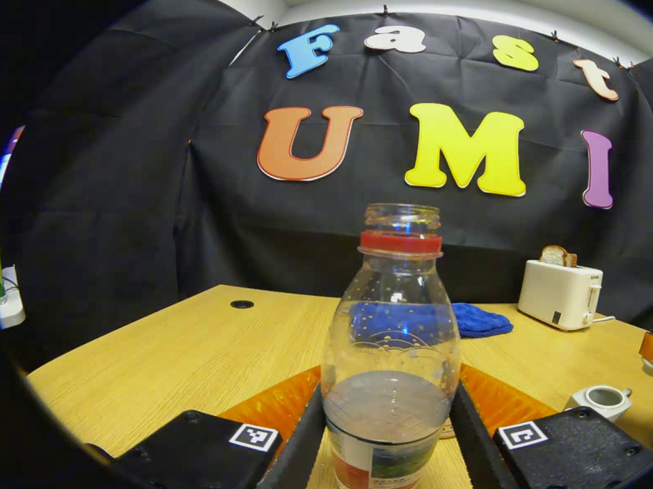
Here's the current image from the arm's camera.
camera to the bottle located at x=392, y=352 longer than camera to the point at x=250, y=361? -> no
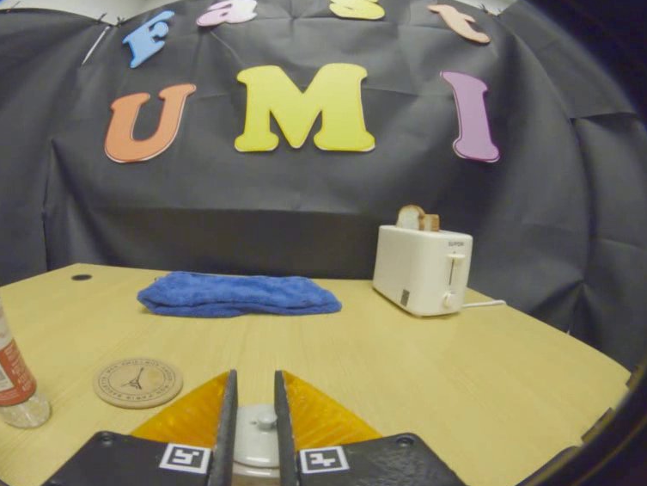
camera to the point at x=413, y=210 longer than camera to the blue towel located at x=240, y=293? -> yes
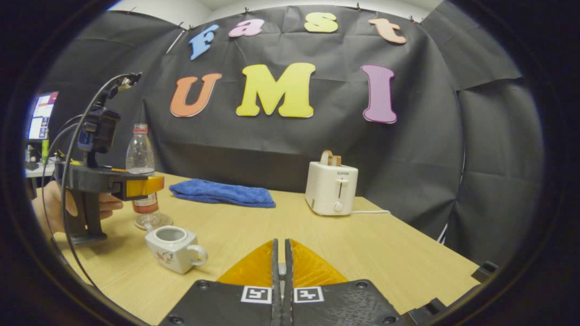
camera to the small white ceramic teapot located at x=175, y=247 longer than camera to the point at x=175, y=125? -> no
